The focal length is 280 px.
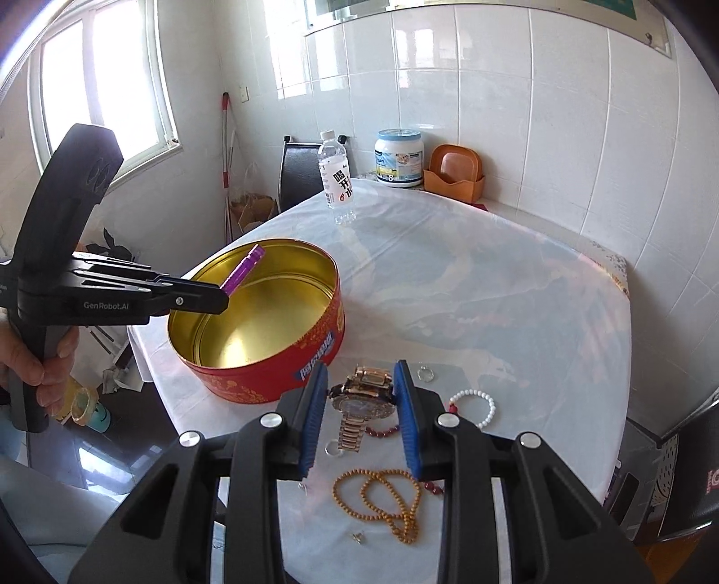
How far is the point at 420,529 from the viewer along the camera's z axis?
8.00 inches

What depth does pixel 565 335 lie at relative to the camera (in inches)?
13.82

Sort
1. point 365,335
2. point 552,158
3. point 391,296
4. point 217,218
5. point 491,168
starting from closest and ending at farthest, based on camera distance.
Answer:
point 365,335 < point 391,296 < point 552,158 < point 491,168 < point 217,218

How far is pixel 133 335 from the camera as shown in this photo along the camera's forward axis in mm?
467

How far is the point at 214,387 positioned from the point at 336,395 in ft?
0.904

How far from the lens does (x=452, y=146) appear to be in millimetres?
638

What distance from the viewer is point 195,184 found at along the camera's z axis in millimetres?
1307

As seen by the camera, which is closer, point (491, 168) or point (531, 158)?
point (531, 158)

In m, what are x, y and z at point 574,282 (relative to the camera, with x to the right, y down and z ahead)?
(0.423, -0.032, 0.430)

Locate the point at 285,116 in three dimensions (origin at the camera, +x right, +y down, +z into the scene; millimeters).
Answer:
(-350, -824, 1015)

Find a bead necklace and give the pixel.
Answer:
(381, 498)

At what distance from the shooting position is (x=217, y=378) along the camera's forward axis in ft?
0.923

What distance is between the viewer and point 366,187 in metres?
0.773

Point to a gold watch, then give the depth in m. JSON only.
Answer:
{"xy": [362, 398], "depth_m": 0.114}

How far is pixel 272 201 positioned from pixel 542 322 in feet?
3.767

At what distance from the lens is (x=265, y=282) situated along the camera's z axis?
0.502 meters

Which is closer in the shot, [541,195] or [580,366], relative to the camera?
[580,366]

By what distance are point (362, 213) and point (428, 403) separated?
2.066 feet

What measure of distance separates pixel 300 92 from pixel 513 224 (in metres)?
0.955
